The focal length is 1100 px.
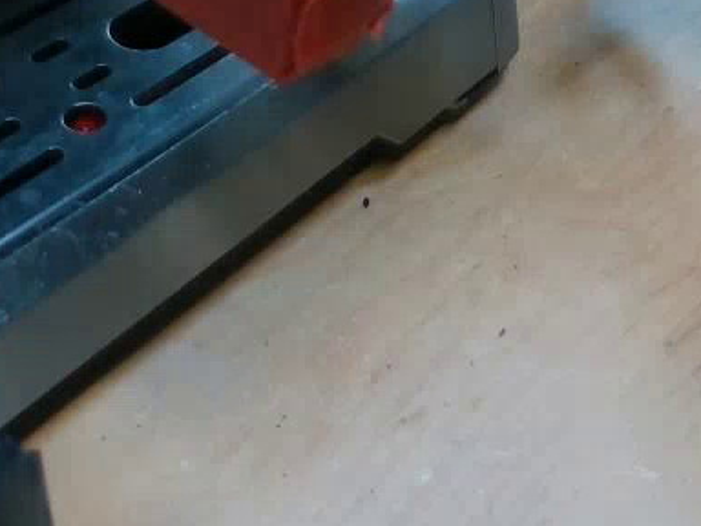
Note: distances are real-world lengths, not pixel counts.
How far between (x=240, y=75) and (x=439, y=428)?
0.11 m

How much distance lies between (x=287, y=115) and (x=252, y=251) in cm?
4.9

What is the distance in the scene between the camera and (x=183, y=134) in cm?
29.6

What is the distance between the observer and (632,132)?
390 mm

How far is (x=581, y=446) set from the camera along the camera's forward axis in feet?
0.99

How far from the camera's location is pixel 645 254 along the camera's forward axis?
1.151 ft

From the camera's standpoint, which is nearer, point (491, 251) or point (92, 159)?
point (92, 159)

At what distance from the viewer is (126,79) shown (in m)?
0.31

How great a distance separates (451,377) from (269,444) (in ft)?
0.18

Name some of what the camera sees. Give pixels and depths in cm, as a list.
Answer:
- bare tabletop (614,273): 34.5 cm

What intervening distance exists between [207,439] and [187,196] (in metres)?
0.07

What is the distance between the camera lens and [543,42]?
0.42 m

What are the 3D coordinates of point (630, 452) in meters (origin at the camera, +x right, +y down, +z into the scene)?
(0.077, 0.052, 0.301)

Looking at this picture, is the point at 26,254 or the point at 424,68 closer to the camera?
the point at 26,254

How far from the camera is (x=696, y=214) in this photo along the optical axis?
0.36 m

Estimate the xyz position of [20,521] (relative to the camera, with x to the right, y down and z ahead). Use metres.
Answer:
(-0.033, 0.026, 0.116)

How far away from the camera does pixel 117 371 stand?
12.25 inches
